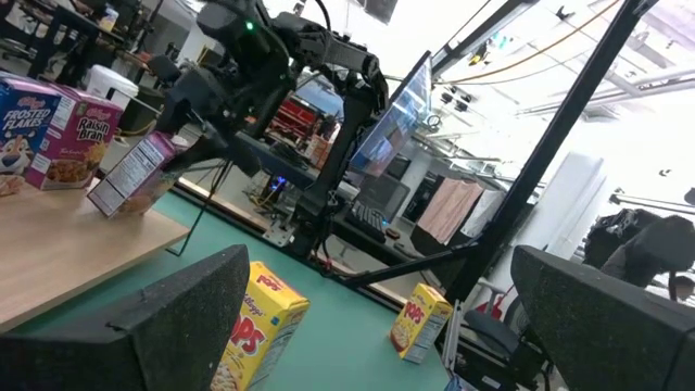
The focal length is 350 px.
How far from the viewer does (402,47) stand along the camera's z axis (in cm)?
424.1

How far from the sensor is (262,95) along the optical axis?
459 millimetres

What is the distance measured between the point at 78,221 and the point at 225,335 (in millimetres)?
419

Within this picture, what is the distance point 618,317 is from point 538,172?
0.74m

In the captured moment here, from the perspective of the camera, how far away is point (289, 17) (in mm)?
474

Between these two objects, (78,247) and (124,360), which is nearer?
(124,360)

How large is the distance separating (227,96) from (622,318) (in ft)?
1.37

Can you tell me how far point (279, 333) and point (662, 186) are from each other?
15.344ft

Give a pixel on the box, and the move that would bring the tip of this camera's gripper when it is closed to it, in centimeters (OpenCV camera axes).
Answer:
(134,175), offset (-27.6, -4.8, 31.9)

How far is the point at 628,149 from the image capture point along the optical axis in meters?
3.62

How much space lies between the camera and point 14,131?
0.35 metres

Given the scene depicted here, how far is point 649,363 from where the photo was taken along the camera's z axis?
0.207ft

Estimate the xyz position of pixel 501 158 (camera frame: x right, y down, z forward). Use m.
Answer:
(1.893, -0.514, 4.409)

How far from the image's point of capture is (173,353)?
6.9 centimetres

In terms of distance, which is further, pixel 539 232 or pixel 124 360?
pixel 539 232

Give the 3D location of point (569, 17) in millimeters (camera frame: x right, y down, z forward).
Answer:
(1877, -1552, 2980)

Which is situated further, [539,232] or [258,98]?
[539,232]

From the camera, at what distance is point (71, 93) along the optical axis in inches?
16.08
